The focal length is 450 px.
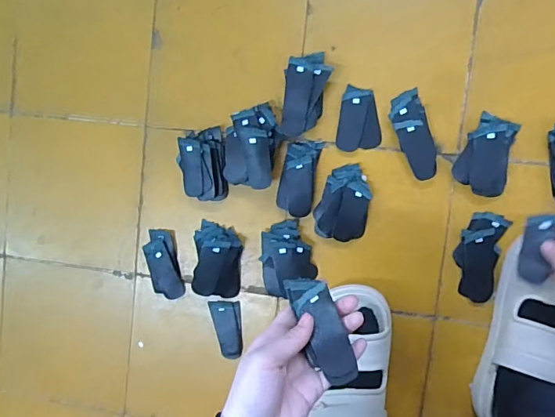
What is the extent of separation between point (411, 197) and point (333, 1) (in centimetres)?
25.6

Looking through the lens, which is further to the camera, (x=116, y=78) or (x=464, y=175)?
(x=116, y=78)

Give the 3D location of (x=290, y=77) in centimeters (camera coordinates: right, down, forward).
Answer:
(1.5, -15.5, 53.5)

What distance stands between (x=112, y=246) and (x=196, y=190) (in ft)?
0.470

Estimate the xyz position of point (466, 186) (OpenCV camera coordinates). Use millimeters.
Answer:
(226, -26, 531)

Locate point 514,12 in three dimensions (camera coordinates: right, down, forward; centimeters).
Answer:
(27.1, -22.3, 50.7)

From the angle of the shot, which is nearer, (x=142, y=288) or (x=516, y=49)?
(x=516, y=49)

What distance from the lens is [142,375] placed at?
2.018 ft

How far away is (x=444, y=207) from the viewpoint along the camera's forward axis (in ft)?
1.767

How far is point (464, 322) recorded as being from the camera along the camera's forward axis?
542 millimetres

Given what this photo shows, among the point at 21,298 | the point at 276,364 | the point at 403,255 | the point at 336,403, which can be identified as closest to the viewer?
the point at 276,364

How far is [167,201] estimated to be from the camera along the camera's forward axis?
0.590 meters

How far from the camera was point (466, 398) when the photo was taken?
54.6 centimetres

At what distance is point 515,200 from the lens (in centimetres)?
52.3

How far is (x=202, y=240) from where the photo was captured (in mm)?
575

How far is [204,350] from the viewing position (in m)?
0.600

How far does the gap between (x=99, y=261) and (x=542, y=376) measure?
54.3 centimetres

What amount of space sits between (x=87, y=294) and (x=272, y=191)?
0.291 meters

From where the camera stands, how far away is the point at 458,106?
0.529 m

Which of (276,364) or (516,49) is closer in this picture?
(276,364)

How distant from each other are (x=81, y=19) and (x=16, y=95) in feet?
0.437

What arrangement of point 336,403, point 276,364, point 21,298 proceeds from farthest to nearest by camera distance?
point 21,298, point 336,403, point 276,364

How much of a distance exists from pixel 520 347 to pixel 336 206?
0.808ft
